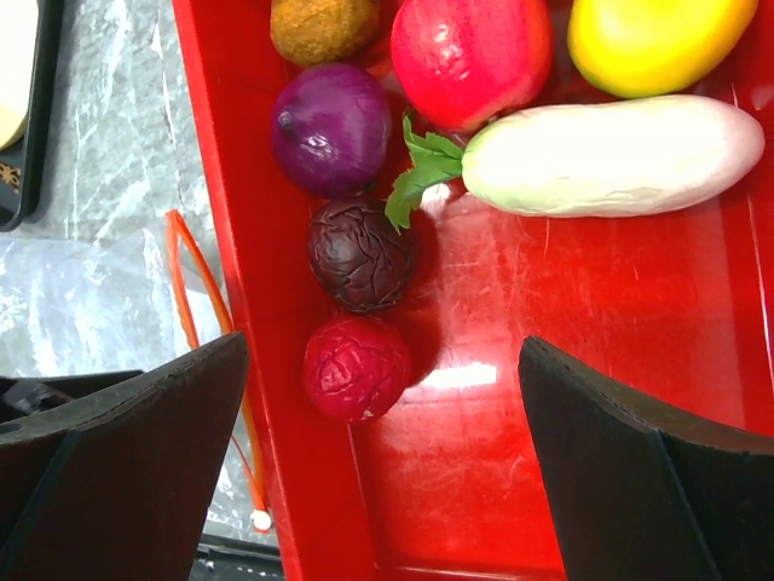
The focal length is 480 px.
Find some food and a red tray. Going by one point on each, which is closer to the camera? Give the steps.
Food: pixel (353, 369), depth: about 26.1 cm
Red tray: pixel (508, 401), depth: about 29.5 cm
Depths: 26.1 < 29.5
Answer: food
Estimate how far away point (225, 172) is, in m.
0.27
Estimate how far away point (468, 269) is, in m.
0.29
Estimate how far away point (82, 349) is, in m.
0.45
